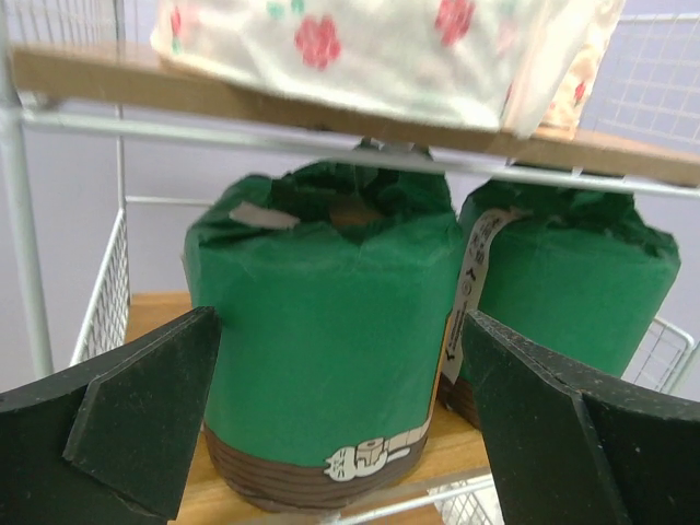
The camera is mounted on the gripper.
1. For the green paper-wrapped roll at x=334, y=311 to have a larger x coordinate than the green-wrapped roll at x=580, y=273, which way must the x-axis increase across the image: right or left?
left
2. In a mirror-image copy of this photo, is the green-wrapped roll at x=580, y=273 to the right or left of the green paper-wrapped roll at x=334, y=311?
left
